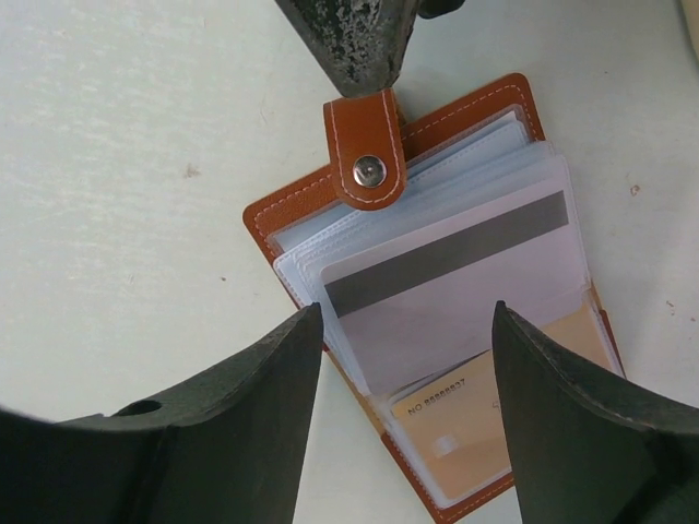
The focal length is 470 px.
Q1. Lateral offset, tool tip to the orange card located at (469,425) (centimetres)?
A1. Right by 2.4 centimetres.

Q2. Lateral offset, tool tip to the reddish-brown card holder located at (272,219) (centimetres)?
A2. Left by 4.4 centimetres.

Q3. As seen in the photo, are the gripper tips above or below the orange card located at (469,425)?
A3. Above.

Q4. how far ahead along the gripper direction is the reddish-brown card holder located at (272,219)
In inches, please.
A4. 1.1 inches.

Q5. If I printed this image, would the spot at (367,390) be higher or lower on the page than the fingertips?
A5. Lower.

